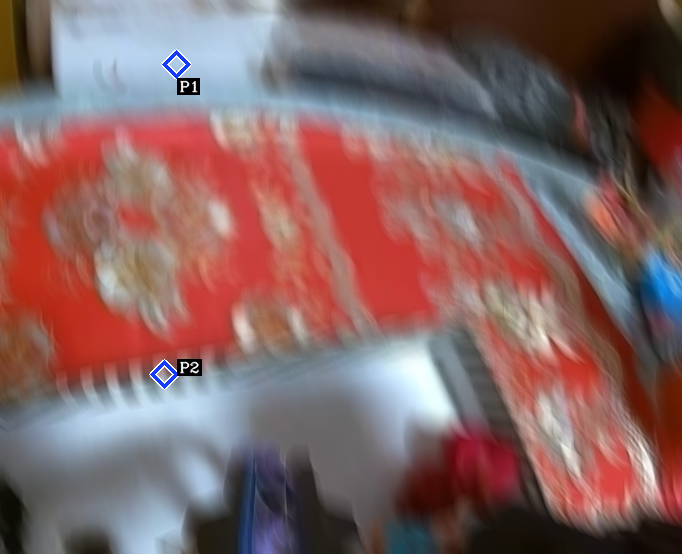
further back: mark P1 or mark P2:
Mark P1
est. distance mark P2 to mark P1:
41.3 cm
